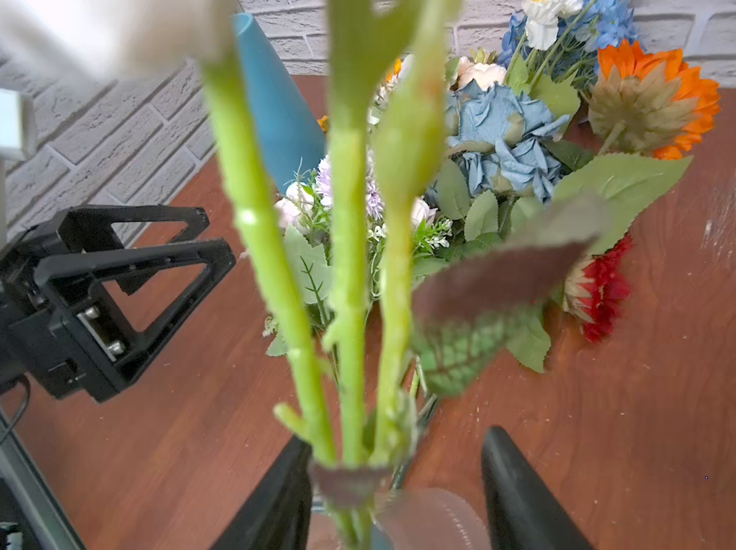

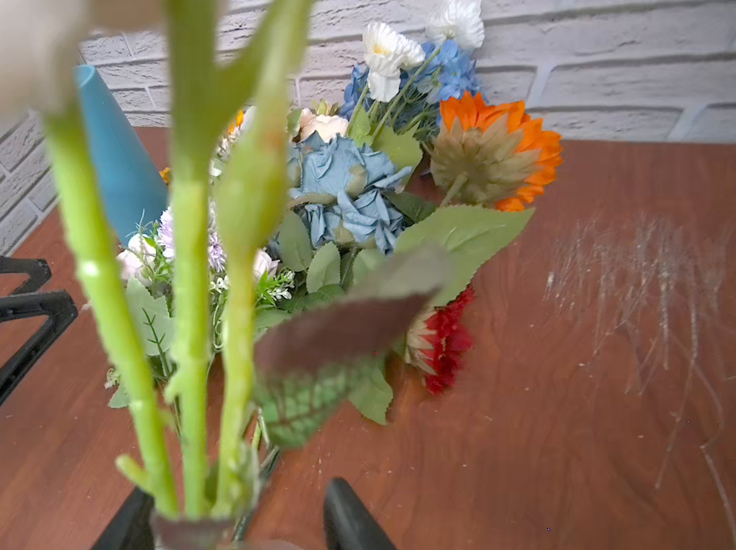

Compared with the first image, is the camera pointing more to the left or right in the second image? right
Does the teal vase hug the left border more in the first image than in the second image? no
